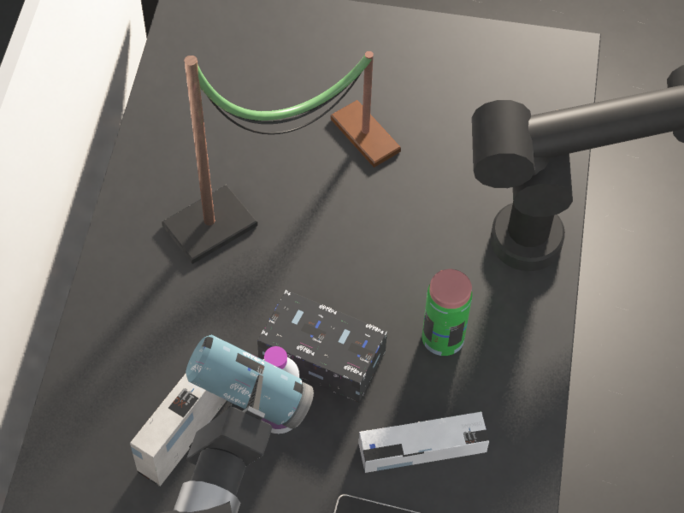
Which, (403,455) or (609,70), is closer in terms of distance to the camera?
(403,455)

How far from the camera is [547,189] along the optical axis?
200.6 cm

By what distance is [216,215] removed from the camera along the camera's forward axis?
2204mm

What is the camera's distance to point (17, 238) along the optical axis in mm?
2046

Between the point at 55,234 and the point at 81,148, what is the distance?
164 mm

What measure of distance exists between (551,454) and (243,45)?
0.867 metres

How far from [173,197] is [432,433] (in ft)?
1.871

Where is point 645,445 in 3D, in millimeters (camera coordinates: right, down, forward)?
(580, 360, 2753)

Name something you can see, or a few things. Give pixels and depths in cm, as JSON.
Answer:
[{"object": "jar", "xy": [240, 378], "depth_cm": 176.3}]

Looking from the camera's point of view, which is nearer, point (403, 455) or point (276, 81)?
point (403, 455)

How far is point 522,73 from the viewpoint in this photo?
2.379m

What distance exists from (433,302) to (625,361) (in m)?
0.971

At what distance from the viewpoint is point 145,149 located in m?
2.287

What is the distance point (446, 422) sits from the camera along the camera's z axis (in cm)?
200.0

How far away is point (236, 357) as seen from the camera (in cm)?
176.8

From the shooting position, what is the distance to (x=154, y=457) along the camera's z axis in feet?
6.254

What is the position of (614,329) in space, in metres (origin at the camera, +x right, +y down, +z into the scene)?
(0.545, 0.146, 2.885)

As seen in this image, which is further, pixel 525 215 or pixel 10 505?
pixel 525 215
